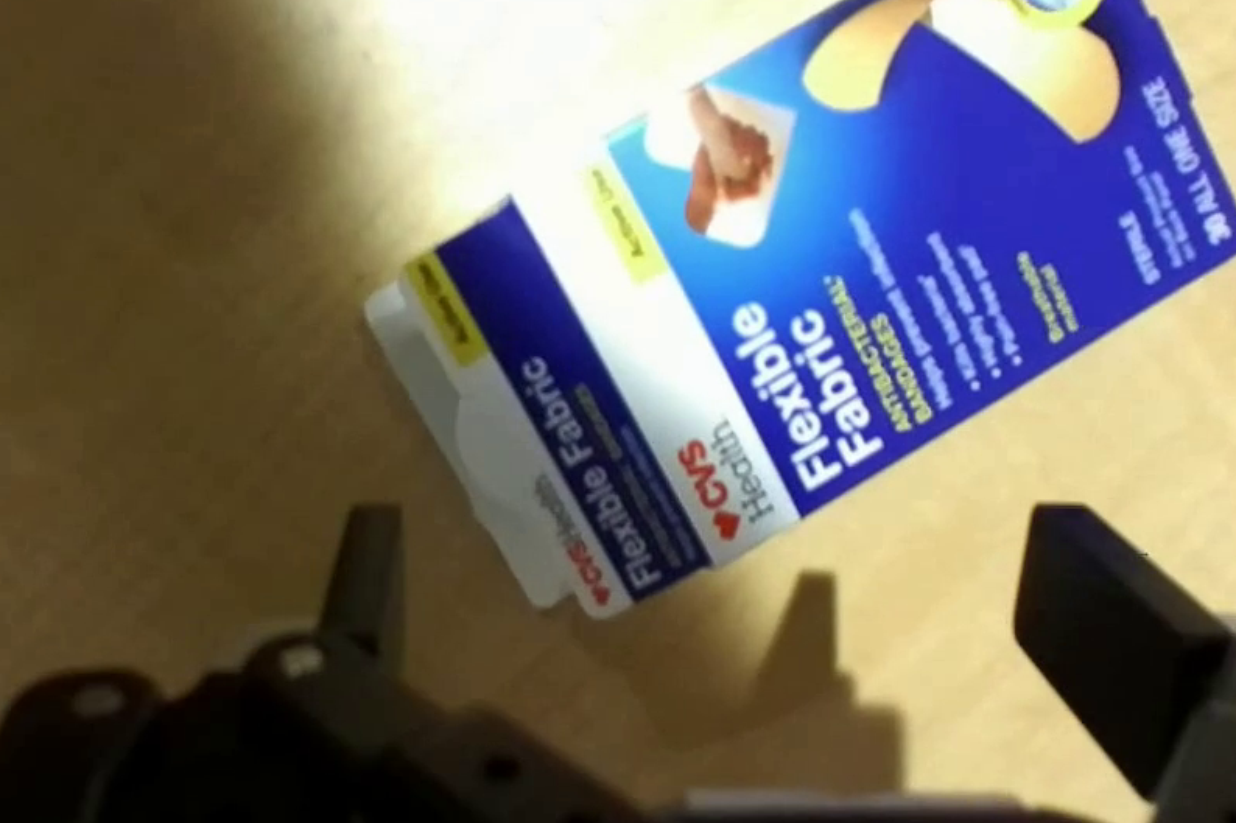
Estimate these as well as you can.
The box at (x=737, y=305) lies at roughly 0.180 meters from the camera.
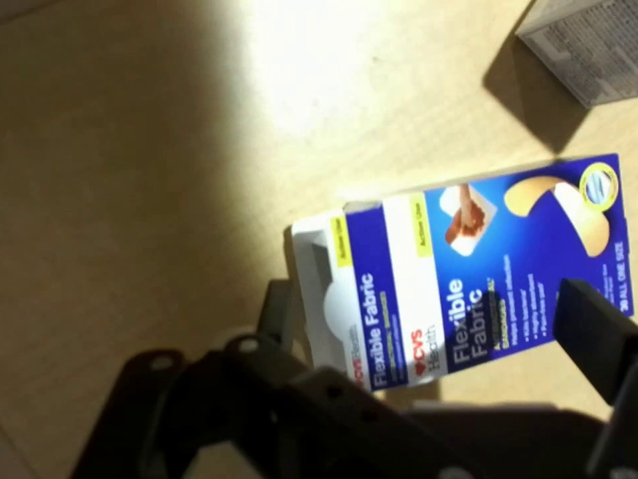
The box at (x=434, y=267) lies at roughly 0.177 meters from the camera.
